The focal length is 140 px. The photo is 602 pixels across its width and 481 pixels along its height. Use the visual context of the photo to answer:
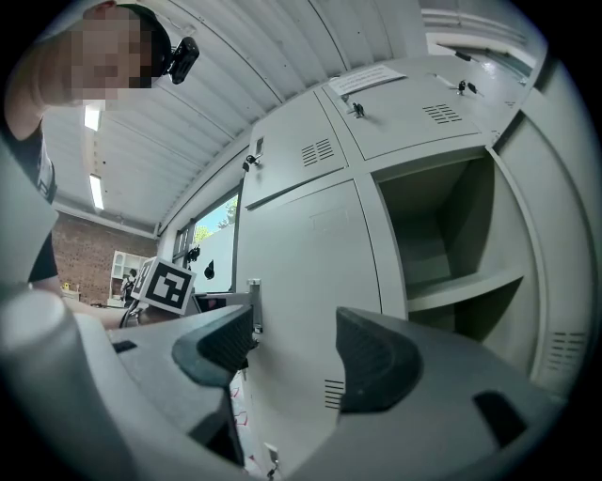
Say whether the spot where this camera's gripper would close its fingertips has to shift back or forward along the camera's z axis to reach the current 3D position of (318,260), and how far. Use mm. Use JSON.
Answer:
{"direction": "forward", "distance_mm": 115}

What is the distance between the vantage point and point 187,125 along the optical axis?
1139 millimetres

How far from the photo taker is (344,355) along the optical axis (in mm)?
73

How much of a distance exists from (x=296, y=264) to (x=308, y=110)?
1.481 ft

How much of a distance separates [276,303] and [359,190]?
242 millimetres

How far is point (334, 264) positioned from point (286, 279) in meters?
0.09

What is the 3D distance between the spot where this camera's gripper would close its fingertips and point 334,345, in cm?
13.7

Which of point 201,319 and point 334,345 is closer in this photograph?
point 201,319

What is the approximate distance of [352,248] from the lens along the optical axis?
0.20m

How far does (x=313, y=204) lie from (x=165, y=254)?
384.5cm

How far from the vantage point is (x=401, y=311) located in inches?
5.61

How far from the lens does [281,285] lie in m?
0.24

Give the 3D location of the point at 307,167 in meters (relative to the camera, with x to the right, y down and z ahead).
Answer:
(0.030, -0.154, 0.281)

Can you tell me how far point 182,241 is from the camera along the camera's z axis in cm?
276.6

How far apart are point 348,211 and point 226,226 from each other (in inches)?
73.84

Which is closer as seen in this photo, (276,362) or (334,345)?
(334,345)

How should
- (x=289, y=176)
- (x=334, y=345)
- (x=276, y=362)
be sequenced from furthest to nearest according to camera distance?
(x=289, y=176) → (x=276, y=362) → (x=334, y=345)

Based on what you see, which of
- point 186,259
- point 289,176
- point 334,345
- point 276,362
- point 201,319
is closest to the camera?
point 201,319

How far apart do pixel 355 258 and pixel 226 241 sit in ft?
5.86

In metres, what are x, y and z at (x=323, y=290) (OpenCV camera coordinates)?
(0.046, 0.076, 0.205)

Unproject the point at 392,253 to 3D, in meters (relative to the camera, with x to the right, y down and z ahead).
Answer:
(0.133, 0.017, 0.166)

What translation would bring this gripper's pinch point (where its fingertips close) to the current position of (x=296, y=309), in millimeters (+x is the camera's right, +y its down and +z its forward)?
(13, 61, 112)

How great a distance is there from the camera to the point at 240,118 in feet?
4.07

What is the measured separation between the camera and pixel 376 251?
0.18m

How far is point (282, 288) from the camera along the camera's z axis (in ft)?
0.80

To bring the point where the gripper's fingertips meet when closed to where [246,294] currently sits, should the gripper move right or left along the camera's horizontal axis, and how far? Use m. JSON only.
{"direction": "left", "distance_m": 0.084}

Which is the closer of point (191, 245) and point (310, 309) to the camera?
point (310, 309)
